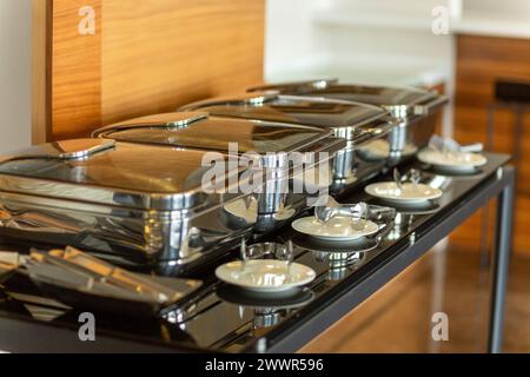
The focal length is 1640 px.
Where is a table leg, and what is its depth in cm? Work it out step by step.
Position in the image: (501, 264)
Endpoints: (494, 351), (512, 174)
Apparent size = sqrt((512 - 494)^2 + (351 - 174)^2) = 178 px
True size ≈ 40.8 cm
Distance from the camera = focal length * true size / apparent size = 1640 * 40.8 / 178 = 375.9 cm
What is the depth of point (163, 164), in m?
2.678
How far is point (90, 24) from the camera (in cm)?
305.7
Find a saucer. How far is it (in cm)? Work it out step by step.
Position in the image: (265, 275)
Endpoints: (216, 273), (316, 276)
Apparent size = sqrt((316 - 216)^2 + (276 - 273)^2) = 100 px
True size ≈ 16.1 cm
Distance from the camera = focal length * true size / apparent size = 1640 * 16.1 / 100 = 264.0 cm
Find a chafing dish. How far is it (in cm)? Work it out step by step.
Position in the image: (242, 145)
Endpoints: (95, 131), (326, 166)
Apparent size = sqrt((326 - 95)^2 + (166 - 131)^2) = 234 px
True size ≈ 41.2 cm
Distance from the camera = focal length * true size / apparent size = 1640 * 41.2 / 234 = 288.8 cm
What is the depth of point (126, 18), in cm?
318.4
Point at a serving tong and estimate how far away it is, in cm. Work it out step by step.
Position in the image: (352, 212)
Endpoints: (315, 210), (395, 216)
Apparent size = sqrt((395 - 315)^2 + (216 - 210)^2) = 80 px
True size ≈ 14.3 cm
Distance from the camera = focal length * true size / apparent size = 1640 * 14.3 / 80 = 293.1 cm
